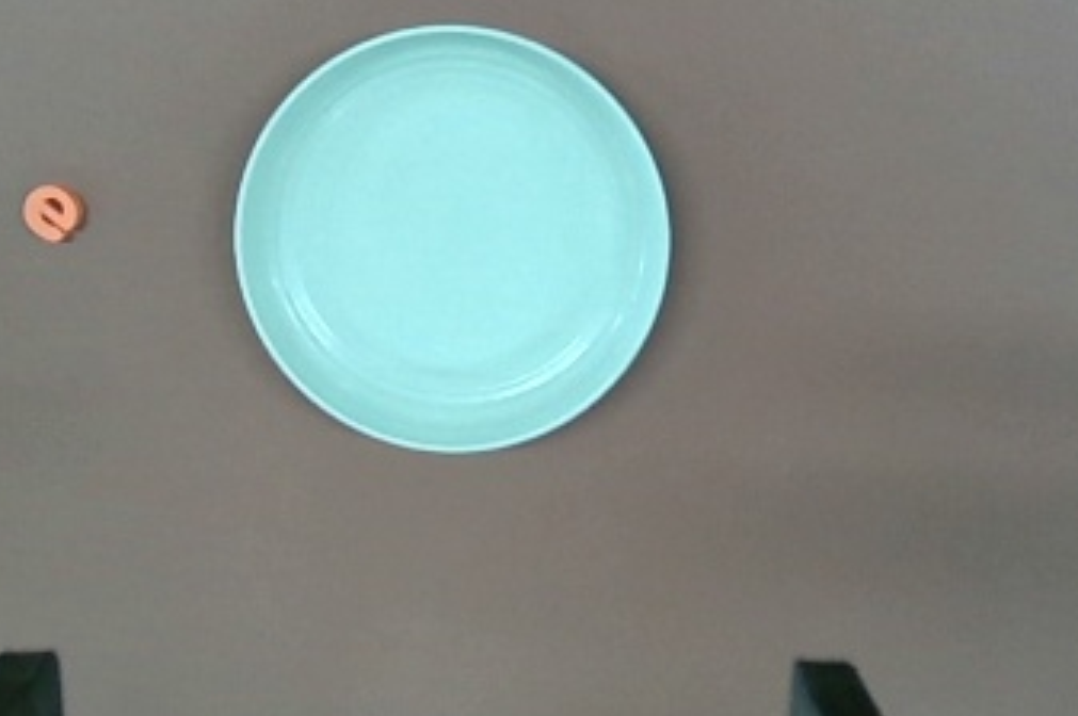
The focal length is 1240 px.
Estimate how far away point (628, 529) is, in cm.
61.4
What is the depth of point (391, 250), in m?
0.59
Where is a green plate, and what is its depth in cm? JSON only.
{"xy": [452, 238], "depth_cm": 58.5}
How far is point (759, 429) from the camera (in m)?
0.60
